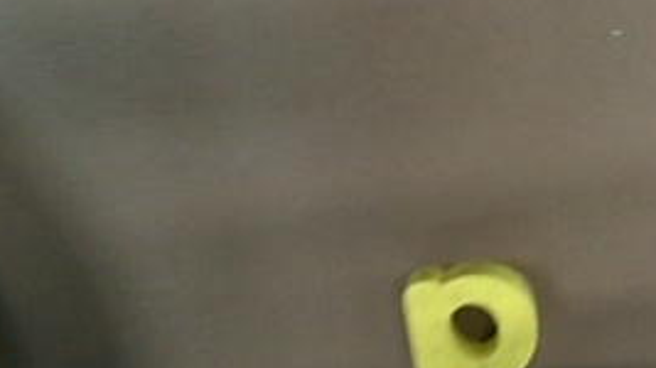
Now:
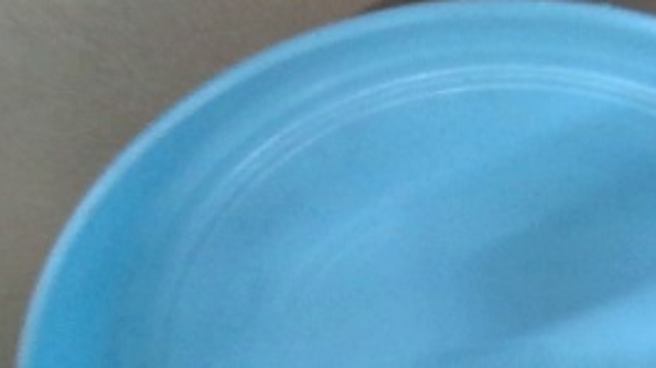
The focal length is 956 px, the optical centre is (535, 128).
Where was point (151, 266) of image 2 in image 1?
out of view
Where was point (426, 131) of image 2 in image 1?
out of view
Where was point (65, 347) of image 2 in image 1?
out of view
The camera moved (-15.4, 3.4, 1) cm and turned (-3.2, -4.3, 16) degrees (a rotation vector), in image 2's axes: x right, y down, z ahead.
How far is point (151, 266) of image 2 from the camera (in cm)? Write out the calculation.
Match in image 1: out of view, so can't triangulate
Depth ≈ 18.7 cm
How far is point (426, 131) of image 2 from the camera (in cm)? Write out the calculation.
Match in image 1: out of view, so can't triangulate
Depth ≈ 18.5 cm
